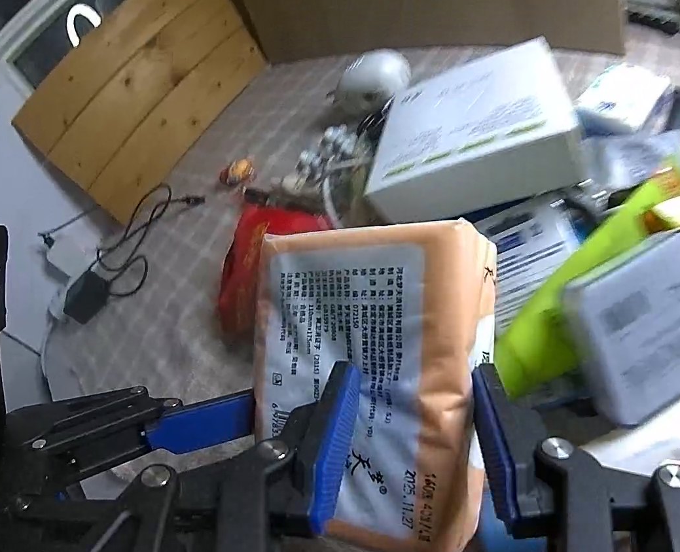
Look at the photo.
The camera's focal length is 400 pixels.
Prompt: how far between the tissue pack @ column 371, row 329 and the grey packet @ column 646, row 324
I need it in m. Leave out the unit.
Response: 0.111

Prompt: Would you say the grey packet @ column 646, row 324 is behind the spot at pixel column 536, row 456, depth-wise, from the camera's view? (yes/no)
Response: Yes.

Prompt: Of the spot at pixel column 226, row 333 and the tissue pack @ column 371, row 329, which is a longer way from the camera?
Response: spot at pixel column 226, row 333

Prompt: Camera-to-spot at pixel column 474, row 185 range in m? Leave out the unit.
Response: 0.201

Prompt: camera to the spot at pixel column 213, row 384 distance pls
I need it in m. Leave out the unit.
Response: 0.299

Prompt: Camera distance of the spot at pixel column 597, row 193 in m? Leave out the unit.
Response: 0.183

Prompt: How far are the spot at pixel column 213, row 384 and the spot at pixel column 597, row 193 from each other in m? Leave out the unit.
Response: 0.296

